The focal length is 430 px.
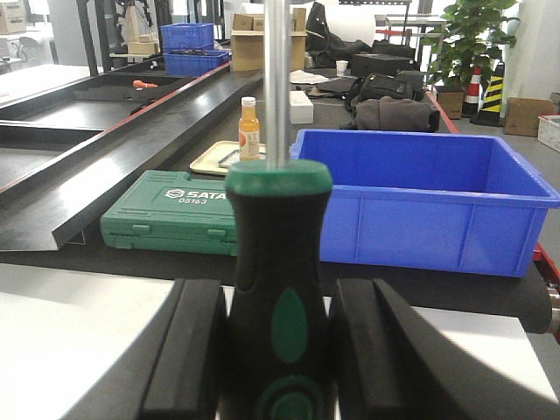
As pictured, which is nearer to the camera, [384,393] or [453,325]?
[384,393]

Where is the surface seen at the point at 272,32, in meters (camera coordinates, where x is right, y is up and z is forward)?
(-0.002, 0.047, 0.125)

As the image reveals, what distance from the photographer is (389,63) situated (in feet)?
7.60

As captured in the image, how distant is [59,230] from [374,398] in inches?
33.50

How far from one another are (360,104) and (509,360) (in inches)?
40.85

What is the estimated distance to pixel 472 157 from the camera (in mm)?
1034

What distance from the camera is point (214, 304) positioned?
97 mm

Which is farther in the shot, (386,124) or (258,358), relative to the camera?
(386,124)

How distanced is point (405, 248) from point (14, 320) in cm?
71.2

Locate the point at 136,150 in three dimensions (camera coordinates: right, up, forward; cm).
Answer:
(-44.7, 14.3, 136.1)

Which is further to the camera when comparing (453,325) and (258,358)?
(453,325)

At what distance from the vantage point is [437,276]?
82.4 cm

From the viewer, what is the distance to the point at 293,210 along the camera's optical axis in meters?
0.09

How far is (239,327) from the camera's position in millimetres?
99

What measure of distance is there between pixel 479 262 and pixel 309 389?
0.79 meters

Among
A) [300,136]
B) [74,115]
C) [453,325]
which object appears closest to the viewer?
[453,325]

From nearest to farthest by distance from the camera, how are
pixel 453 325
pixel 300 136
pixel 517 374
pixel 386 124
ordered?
pixel 517 374
pixel 453 325
pixel 300 136
pixel 386 124

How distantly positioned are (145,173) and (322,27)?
2.21 meters

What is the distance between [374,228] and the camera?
0.80m

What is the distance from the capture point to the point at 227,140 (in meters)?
1.52

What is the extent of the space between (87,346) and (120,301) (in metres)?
0.11

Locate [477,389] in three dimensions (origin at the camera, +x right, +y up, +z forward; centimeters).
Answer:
(3.1, -3.1, 7.0)

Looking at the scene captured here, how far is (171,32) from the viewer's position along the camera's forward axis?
345.9 centimetres
